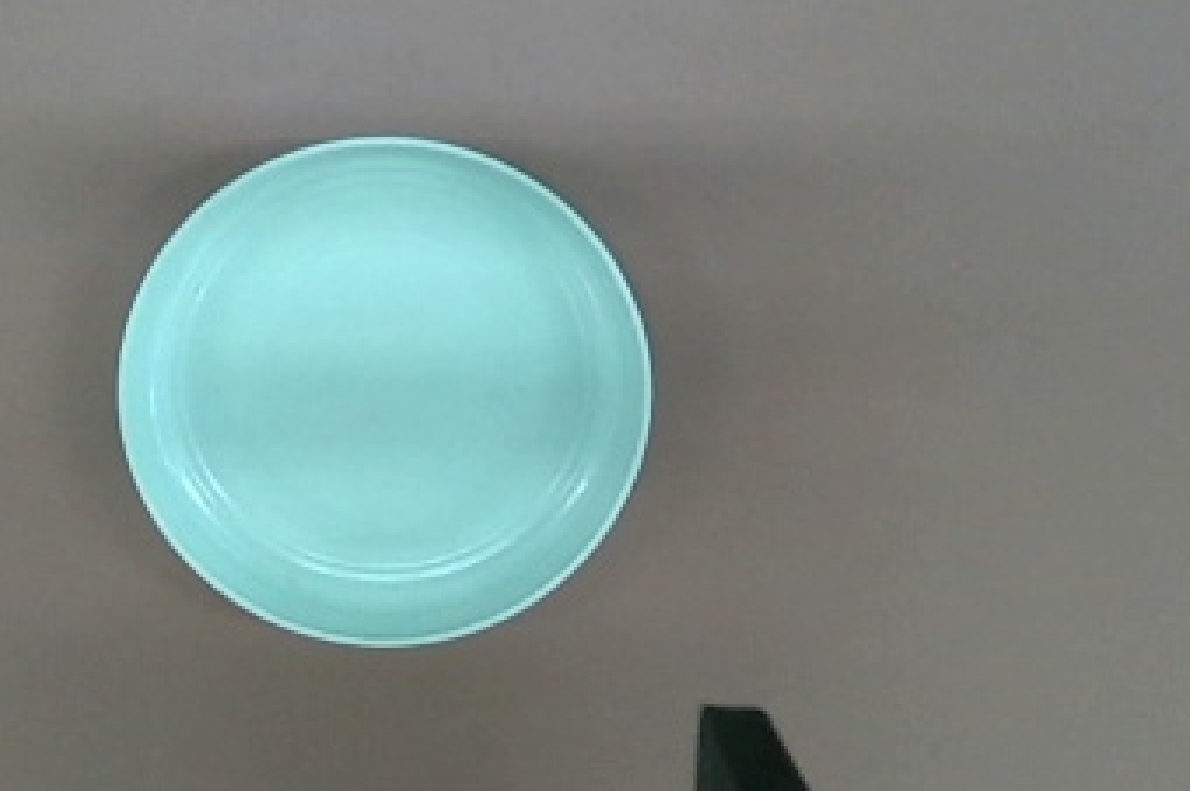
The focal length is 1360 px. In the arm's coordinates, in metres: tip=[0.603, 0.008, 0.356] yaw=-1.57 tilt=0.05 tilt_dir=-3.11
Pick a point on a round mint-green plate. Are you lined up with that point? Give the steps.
Round mint-green plate: pixel (386, 348)
Going straight down, the gripper lands at: (361, 247)
Error right in the picture ≈ 0.009 m
Error up in the picture ≈ -0.040 m
Picture right, in the arm's axes = (cos(yaw), sin(yaw)) = (cos(-1.57), sin(-1.57)) = (0.001, -1.000)
Picture up, in the arm's axes = (-sin(yaw), cos(yaw)) = (1.000, 0.001)
Move = error right × picture right + error up × picture up = 0.009 × (0.001, -1.000) + (-0.040) × (1.000, 0.001) = (-0.040, -0.009) m
Target = tip + move = (0.603, 0.008) + (-0.040, -0.009) = (0.563, -0.001) m
Length of the move = √((-0.040)² + (-0.009)²) = 0.041 m
Lined up (within 0.02 m)? 0.041 ≥ 0.02, so no
